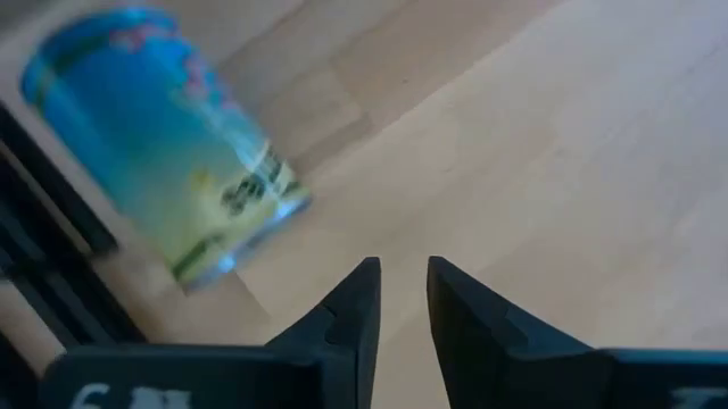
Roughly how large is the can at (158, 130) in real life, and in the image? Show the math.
Actual size ≈ 10.0 cm
Opposite edges: (71, 25), (254, 245)
Apparent size = √((254 - 71)² + (245 - 25)²) = 286 px
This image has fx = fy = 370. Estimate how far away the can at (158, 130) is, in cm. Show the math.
Depth = focal length × actual size / apparent size = 370 × 10.0 / 286 = 12.9 cm
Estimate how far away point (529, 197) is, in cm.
20.6
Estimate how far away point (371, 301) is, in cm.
7.6
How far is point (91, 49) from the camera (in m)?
0.127
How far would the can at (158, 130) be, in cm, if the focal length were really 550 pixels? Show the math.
Depth = focal length × actual size / apparent size = 550 × 10.0 / 286 = 19.2 cm
